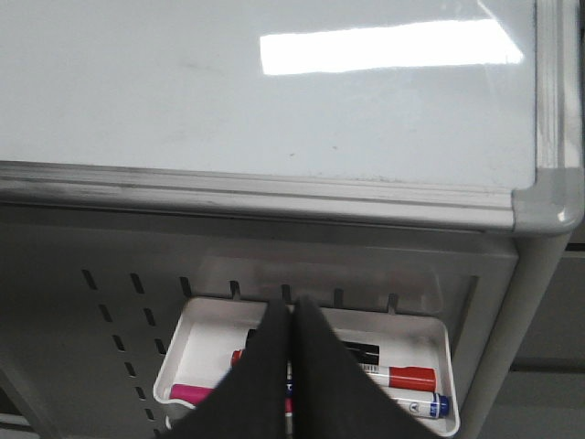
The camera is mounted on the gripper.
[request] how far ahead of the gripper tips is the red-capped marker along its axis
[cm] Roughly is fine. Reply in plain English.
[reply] Estimated 15 cm.
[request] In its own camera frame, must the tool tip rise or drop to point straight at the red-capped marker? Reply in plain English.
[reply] The answer is down.
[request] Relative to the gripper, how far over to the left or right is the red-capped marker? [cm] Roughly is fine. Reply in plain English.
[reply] Probably 8 cm to the right.
